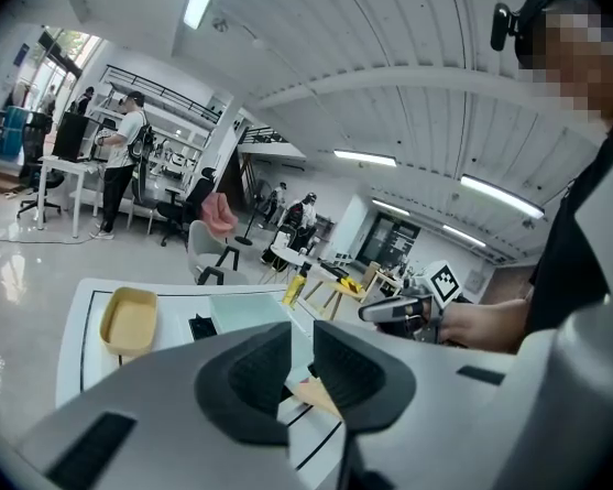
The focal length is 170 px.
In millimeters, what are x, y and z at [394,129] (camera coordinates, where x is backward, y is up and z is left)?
(-2034, 1726, -1333)

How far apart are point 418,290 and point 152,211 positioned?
110.14 inches

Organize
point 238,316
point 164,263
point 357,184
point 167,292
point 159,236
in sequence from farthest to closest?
point 357,184
point 159,236
point 164,263
point 167,292
point 238,316

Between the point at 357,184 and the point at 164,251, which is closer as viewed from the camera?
the point at 164,251

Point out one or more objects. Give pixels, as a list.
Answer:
- pan (129,323)

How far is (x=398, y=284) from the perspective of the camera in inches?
120.97

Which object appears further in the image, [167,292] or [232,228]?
[232,228]

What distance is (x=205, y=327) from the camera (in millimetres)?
280

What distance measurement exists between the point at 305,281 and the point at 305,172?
5.093 metres

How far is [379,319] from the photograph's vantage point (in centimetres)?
25.6

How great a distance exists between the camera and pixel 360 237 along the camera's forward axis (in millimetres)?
5297

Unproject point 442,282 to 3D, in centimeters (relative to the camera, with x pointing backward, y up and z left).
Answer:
(-24.6, -6.7, -24.3)

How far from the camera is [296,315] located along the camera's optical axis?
2.041 feet

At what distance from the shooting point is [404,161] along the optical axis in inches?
107.25

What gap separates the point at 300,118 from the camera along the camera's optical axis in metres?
2.871

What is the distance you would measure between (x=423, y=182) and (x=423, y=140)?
54.17 inches

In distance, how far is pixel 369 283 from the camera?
325.8 cm

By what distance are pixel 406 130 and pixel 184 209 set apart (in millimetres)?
3326
